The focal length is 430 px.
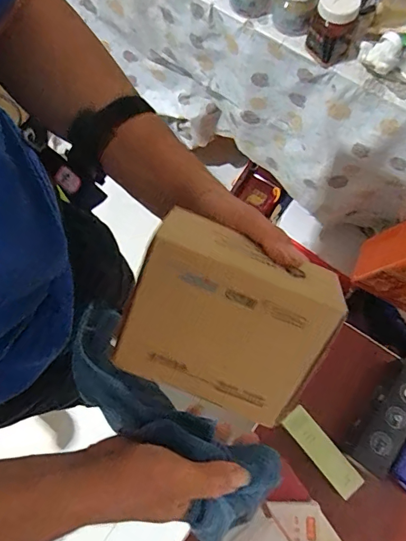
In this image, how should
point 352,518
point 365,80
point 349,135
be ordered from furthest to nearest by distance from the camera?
point 349,135, point 365,80, point 352,518

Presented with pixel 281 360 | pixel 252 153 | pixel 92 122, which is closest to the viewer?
pixel 281 360

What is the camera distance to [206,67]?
98.2cm

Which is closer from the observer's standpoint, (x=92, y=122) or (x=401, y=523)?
(x=92, y=122)

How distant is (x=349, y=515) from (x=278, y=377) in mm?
488

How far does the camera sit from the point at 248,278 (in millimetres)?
292

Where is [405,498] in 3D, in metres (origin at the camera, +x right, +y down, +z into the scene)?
(0.335, 0.375, 0.704)

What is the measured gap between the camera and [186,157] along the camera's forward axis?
14.98 inches

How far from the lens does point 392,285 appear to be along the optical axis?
101.7 centimetres

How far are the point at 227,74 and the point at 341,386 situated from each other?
708 mm

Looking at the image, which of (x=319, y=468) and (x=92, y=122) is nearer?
(x=92, y=122)

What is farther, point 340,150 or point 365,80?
point 340,150

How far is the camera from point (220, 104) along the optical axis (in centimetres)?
120.6

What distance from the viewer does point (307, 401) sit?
2.410 feet

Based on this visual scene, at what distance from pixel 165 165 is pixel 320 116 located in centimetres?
61.5

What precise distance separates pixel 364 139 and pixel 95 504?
0.794 m

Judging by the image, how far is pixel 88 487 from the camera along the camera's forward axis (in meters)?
0.321

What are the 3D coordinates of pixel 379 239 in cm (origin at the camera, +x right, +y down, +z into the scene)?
(43.1, -7.5, 102.3)

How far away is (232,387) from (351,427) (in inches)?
18.11

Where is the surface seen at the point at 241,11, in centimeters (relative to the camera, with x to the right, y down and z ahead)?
(7.3, -49.5, 79.3)

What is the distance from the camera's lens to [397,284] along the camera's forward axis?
1.000 m

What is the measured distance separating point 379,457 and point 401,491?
0.283 ft

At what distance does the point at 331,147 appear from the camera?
92.3 cm
